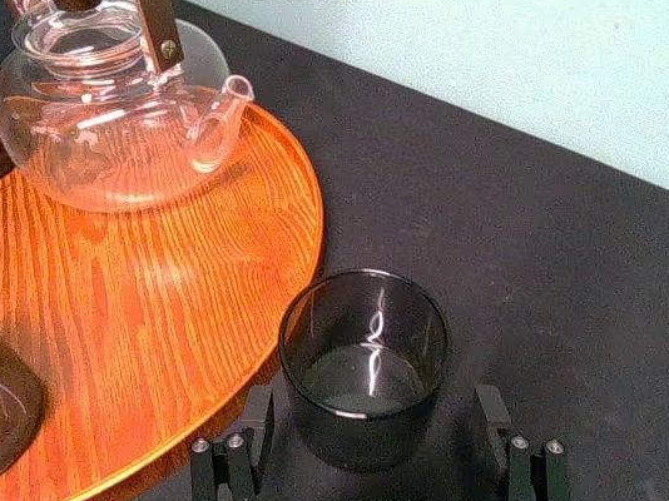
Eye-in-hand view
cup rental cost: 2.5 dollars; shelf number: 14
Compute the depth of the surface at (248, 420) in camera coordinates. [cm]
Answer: 16.3 cm from the camera.
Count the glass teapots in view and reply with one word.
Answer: One
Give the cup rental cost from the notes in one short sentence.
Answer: The cup rental cost is 2.5 dollars.
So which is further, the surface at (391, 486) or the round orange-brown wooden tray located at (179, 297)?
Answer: It's the round orange-brown wooden tray located at (179, 297).
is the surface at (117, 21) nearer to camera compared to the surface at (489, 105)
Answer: yes
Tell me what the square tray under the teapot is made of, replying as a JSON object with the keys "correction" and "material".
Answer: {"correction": "The tray is round, not square.", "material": "It looks like wood."}
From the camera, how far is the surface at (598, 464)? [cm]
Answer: It's about 20.4 cm away.
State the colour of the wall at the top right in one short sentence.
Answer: The wall is a pale bluish-green.
